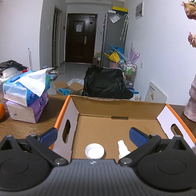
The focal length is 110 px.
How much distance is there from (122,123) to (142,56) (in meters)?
1.58

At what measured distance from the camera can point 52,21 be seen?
240.5 cm

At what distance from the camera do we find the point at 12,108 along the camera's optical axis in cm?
25.7

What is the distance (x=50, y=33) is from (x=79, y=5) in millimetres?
2077

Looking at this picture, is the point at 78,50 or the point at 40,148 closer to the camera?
the point at 40,148

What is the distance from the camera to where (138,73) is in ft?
5.73

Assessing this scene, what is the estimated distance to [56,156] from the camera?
0.06 m

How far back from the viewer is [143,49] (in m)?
1.56

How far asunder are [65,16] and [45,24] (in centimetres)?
189.6

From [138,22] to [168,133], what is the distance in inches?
82.90

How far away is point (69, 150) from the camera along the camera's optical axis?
21.6 cm

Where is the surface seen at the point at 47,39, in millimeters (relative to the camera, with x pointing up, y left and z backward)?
(1518, 1286, -2398)

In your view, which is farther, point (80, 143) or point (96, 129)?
point (96, 129)

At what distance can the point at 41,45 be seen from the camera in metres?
2.12

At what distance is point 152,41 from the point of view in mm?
1250

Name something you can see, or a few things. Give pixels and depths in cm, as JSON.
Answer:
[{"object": "small white spray bottle", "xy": [122, 148], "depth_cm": 22.3}, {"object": "white screw cap", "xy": [94, 151], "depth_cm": 22.4}]

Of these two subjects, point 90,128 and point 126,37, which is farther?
point 126,37

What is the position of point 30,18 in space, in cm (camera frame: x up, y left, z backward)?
(177.4, 145.2, -169.2)
